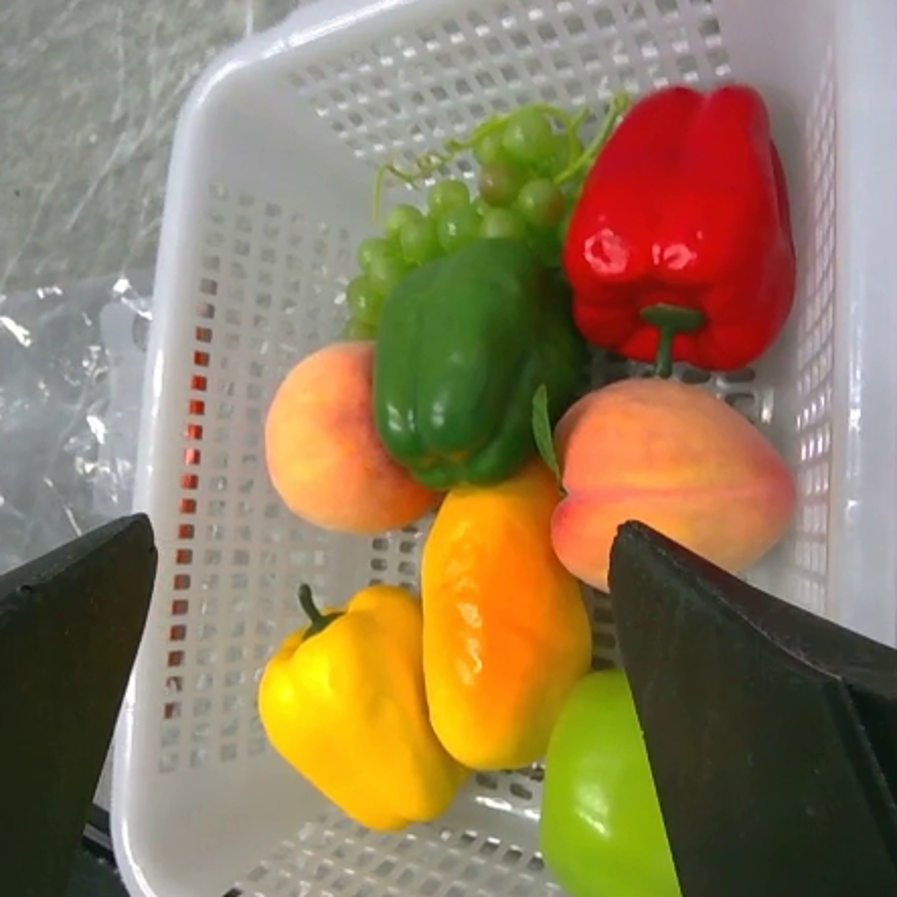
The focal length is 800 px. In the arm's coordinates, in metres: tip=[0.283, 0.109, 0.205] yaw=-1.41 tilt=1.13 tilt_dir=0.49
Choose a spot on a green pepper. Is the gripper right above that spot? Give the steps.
Green pepper: pixel (476, 324)
Where the gripper would land: (680, 548)
Error right in the picture ≈ -0.039 m
Error up in the picture ≈ 0.073 m
Picture right, in the arm's axes = (cos(yaw), sin(yaw)) = (cos(-1.41), sin(-1.41)) = (0.160, -0.987)
Picture up, in the arm's axes = (-sin(yaw), cos(yaw)) = (0.987, 0.160)
Move = error right × picture right + error up × picture up = -0.039 × (0.160, -0.987) + 0.073 × (0.987, 0.160) = (0.066, 0.050) m
New position = tip + move = (0.283, 0.109) + (0.066, 0.050) = (0.349, 0.159) m
Distance to move = √(0.066² + 0.050²) = 0.083 m
Lined up (within 0.02 m)? 0.083 ≥ 0.02, so no
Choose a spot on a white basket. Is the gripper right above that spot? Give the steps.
White basket: pixel (381, 71)
Where the gripper would land: (680, 548)
Error right in the picture ≈ -0.081 m
Error up in the picture ≈ 0.182 m
Picture right, in the arm's axes = (cos(yaw), sin(yaw)) = (cos(-1.41), sin(-1.41)) = (0.160, -0.987)
Picture up, in the arm's axes = (-sin(yaw), cos(yaw)) = (0.987, 0.160)
Move = error right × picture right + error up × picture up = -0.081 × (0.160, -0.987) + 0.182 × (0.987, 0.160) = (0.167, 0.109) m
New position = tip + move = (0.283, 0.109) + (0.167, 0.109) = (0.450, 0.218) m
Distance to move = √(0.167² + 0.109²) = 0.199 m
Lined up (within 0.02 m)? 0.199 ≥ 0.02, so no
